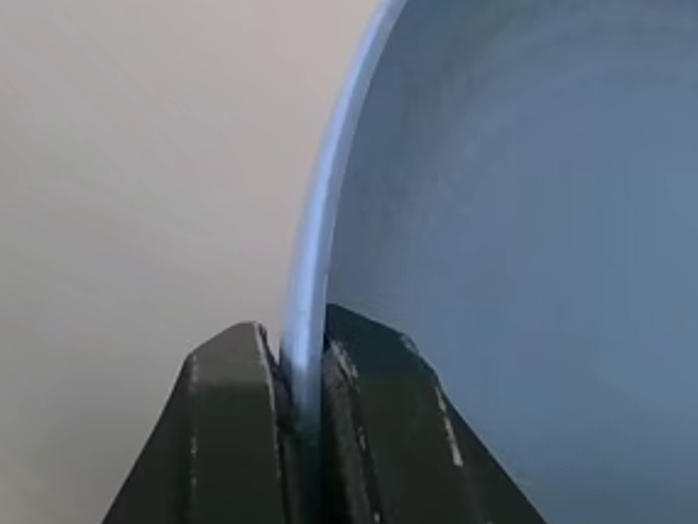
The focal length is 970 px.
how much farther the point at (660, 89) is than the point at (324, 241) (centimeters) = 7
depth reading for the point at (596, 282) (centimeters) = 15
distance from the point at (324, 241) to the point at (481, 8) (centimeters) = 6
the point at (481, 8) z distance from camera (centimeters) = 13
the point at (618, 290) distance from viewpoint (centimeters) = 15
